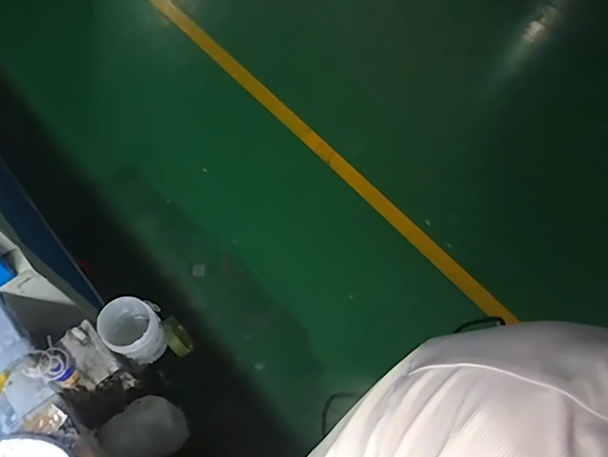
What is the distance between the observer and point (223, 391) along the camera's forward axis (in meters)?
1.279

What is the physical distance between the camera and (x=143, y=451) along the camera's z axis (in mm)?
1026

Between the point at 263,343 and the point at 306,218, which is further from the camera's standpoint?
the point at 306,218

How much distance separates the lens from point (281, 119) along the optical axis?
1.901 meters

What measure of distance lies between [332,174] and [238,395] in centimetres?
85.5

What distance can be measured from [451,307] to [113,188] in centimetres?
124.7

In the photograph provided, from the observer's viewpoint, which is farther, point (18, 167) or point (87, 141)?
point (87, 141)

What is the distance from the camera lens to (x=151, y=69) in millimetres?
2021

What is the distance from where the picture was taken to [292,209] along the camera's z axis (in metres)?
1.857

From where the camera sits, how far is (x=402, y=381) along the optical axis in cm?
25.6

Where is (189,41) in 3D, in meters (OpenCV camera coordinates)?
(-0.521, -0.851, 2.185)

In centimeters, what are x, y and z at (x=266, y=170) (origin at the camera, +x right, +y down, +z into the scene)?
(-14.2, -21.8, 179.6)

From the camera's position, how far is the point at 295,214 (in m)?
1.869

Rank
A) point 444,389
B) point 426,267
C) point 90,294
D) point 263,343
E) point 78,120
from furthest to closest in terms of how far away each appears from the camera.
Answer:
point 78,120 > point 426,267 > point 263,343 > point 90,294 > point 444,389

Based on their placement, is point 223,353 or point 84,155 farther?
point 84,155

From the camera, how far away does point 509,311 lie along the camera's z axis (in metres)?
1.539

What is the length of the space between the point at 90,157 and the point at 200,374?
898 mm

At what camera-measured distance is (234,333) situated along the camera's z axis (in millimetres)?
1561

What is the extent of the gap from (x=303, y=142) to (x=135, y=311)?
123.5 cm

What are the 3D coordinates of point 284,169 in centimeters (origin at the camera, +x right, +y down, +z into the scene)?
(-7.4, -21.8, 177.8)

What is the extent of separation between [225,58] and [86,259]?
1062mm

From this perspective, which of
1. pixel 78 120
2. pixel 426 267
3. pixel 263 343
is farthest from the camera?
pixel 78 120

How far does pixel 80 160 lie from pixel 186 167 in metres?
0.370
